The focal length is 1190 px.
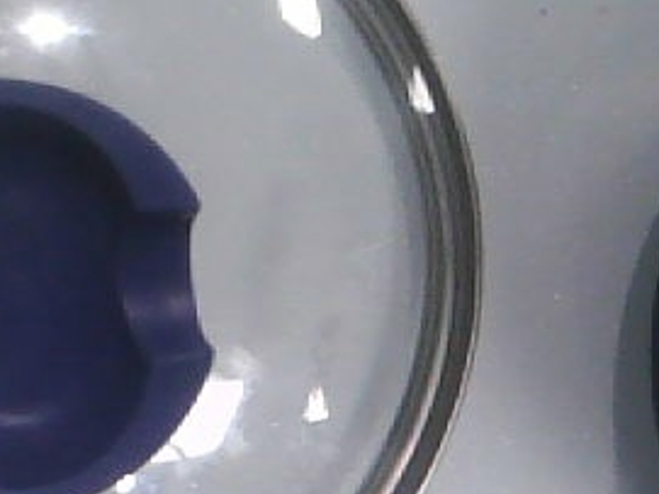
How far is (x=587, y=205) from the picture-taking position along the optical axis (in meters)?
0.246

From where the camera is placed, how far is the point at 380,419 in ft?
0.779

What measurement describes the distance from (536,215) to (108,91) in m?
0.088

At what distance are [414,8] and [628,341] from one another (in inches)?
3.13

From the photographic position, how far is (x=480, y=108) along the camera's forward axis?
0.241 metres

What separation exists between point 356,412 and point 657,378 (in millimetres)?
60

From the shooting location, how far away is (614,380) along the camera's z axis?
0.249 metres

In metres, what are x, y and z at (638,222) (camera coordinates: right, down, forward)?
(0.062, -0.005, 0.249)

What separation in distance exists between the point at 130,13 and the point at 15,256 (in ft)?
0.224

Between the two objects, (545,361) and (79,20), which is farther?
(545,361)

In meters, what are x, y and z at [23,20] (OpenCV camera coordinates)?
(-0.057, -0.042, 0.219)

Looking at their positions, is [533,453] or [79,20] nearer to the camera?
[79,20]

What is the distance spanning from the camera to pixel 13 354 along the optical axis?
17.2cm

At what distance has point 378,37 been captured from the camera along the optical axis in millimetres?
230

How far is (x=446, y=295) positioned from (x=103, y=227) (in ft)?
0.279

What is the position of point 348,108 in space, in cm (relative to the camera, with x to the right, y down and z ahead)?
(0.4, -2.7, 23.4)

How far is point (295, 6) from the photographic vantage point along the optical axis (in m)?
0.231

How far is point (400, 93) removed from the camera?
0.233 meters

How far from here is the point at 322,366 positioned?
234 millimetres

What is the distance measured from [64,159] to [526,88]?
10.7cm
